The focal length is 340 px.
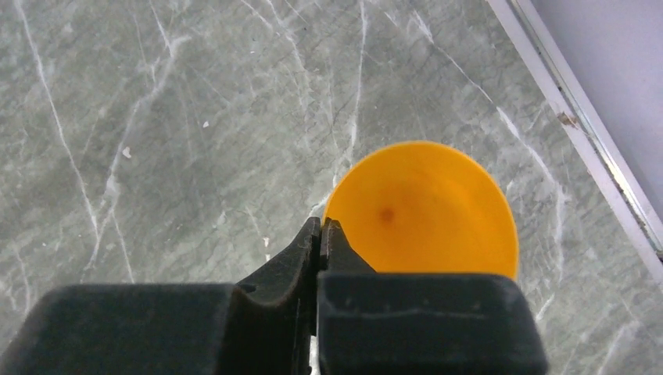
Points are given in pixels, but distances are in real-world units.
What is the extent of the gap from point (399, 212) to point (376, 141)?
123mm

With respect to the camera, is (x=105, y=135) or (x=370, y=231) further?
(x=105, y=135)

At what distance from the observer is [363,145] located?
0.972ft

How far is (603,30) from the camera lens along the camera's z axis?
0.27 meters

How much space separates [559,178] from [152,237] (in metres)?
0.36

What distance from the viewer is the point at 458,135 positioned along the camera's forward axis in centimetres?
29.4

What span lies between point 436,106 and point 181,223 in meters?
0.25

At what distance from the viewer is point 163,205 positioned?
0.30 meters

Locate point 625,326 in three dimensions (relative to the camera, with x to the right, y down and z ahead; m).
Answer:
(0.255, 0.125, 0.297)

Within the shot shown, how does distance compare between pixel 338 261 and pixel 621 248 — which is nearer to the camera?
pixel 338 261

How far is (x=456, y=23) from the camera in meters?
0.29

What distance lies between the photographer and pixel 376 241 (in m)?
0.18

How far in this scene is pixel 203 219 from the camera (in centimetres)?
30.2

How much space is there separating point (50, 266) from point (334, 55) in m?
0.32

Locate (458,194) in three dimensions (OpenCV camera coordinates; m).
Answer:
(0.063, 0.005, 0.176)

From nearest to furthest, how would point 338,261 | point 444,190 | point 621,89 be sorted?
1. point 338,261
2. point 444,190
3. point 621,89

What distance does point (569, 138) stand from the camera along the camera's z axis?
29.2 centimetres
